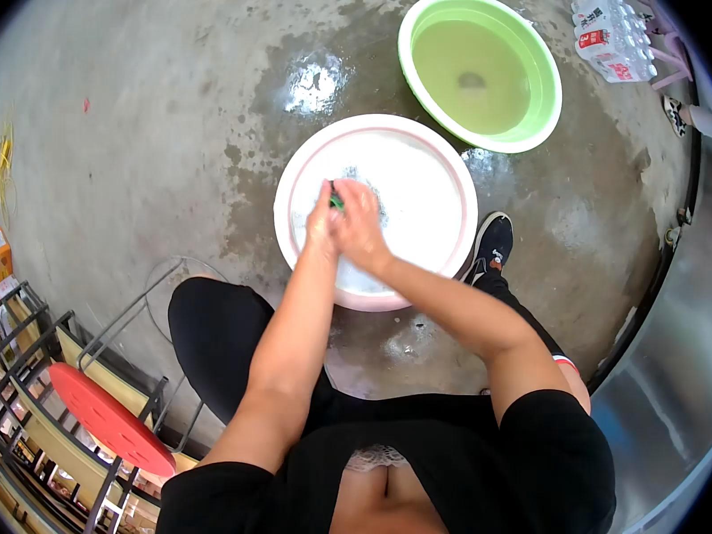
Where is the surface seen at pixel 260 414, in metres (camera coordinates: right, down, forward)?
(-0.108, 0.168, 0.265)

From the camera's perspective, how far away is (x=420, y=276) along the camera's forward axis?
36.4cm

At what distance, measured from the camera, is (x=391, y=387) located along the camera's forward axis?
81.1 cm

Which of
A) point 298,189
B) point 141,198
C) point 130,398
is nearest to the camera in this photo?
point 298,189

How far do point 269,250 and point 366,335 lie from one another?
1.098 feet

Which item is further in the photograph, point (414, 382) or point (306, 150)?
point (414, 382)

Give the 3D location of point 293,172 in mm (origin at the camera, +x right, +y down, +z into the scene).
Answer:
(-100, -155, 419)

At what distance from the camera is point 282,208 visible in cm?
44.5

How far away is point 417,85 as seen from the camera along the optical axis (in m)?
0.372

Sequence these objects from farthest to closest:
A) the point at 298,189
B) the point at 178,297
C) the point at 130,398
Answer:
1. the point at 130,398
2. the point at 298,189
3. the point at 178,297

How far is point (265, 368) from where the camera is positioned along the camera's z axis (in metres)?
0.321

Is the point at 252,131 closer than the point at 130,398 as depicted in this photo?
Yes

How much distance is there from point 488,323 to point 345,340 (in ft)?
1.535

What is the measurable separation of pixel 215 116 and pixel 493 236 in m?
0.672

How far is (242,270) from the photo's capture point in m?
0.630

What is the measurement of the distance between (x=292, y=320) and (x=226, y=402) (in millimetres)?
214

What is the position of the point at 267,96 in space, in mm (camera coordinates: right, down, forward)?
(-182, -364, 478)

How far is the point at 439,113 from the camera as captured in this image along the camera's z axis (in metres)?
0.386

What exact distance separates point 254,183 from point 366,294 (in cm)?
33.8

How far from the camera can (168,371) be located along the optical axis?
0.784 metres

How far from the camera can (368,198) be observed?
0.397 meters

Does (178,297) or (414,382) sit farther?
(414,382)

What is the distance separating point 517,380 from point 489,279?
316 millimetres
